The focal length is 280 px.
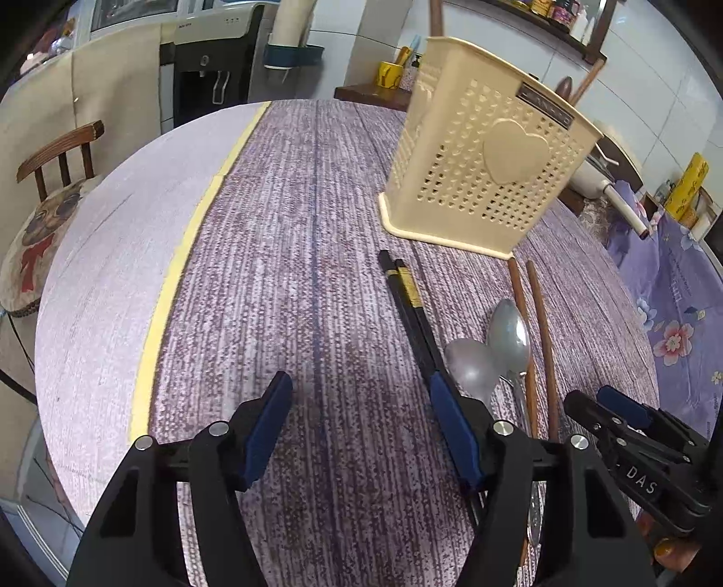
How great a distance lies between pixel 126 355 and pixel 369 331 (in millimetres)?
139

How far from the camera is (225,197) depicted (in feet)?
0.641

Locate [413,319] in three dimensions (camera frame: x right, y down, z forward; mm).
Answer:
(30, 9, 161)

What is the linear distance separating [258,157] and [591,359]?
38.5cm

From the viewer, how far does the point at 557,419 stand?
14.3cm

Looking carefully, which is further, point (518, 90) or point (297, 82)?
point (297, 82)

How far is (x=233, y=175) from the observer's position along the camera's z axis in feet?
0.710

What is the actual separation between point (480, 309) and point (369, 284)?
0.083 meters

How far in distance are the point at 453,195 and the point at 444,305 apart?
0.269ft

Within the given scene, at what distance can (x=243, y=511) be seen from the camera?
0.275ft

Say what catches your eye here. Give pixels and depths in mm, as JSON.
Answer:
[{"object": "table", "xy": [280, 253], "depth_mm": 173}]

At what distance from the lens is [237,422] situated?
7.3cm

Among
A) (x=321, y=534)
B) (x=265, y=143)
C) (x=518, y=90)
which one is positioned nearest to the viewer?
(x=321, y=534)

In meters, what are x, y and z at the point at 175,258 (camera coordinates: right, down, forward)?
(-0.122, -0.029, 0.149)

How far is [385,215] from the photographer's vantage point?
0.715 feet

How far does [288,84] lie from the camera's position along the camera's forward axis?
0.613 metres

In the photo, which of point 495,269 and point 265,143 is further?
point 265,143

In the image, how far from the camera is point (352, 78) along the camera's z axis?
66.0 centimetres
